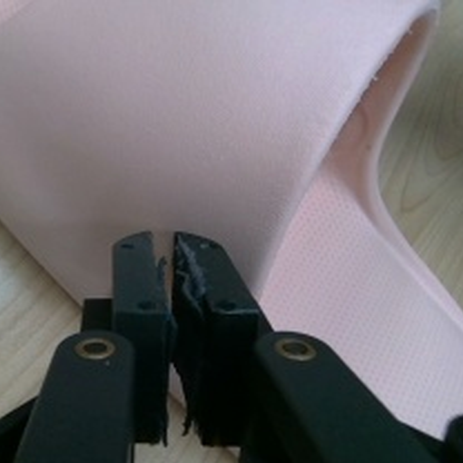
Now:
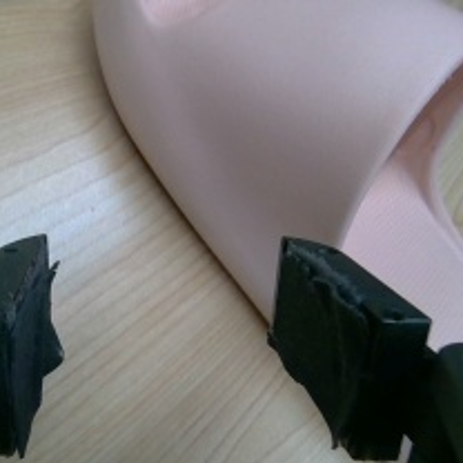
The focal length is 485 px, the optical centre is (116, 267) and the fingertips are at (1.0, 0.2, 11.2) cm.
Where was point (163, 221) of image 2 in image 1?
[31, 291]
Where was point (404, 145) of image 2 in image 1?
[331, 144]
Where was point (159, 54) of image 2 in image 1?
out of view
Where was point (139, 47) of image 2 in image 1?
out of view
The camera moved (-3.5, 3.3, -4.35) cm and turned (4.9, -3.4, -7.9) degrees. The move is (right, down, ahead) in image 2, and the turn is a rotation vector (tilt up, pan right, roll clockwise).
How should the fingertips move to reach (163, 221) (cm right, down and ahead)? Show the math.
Same point in image 1: (31, 291)
Lens distortion: small
Corrected for the turn = (31, 291) rotated by (-4.9, 3.4, 7.9) degrees = (55, 322)
Disparity in x = 55 - 163 = -108 px
Pixels from centre = 55 - 116 = -61 px
Depth = (focal length * move right - pixels from centre * move ahead) / disparity = (485 * (-3.5) - (-61) * (-4.35)) / (-108) = (-1697.5 - 265.35) / (-108) = -1962.85 / (-108) = 18.2 cm
Right of the camera = (x - centre x) * depth / focal length = (163 - 116) * 18.2 / 485 = 1.8 cm
Down from the camera = (y - centre y) * depth / focal length = (221 - 267) * 18.2 / 485 = -1.7 cm
Offset = (right, down, depth) - fingertips = (1.8, -1.7, 18.2) - (1.0, 0.2, 11.2) = (0.8, -1.9, 7.0) cm
If I closed now, would that point be between the fingertips? no
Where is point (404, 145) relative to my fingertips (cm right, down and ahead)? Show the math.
Same point in image 1: (331, 144)
Lens distortion: small
Corrected for the turn = (331, 144) rotated by (-4.9, 3.4, 7.9) degrees = (375, 217)
Disparity in y = 217 - 145 = 72 px
Pixels from centre = 217 - 267 = -50 px
Depth = (focal length * move down - pixels from centre * move ahead) / disparity = (485 * 3.3 - (-50) * (-4.35)) / 72 = (1600.5 - 217.5) / 72 = 1383 / 72 = 19.2 cm
Right of the camera = (x - centre x) * depth / focal length = (404 - 116) * 19.2 / 485 = 11.4 cm
Down from the camera = (y - centre y) * depth / focal length = (145 - 267) * 19.2 / 485 = -4.8 cm
Offset = (right, down, depth) - fingertips = (11.4, -4.8, 19.2) - (1.0, 0.2, 11.2) = (10.4, -5.0, 8.0) cm
If I closed now, would that point be between the fingertips? no
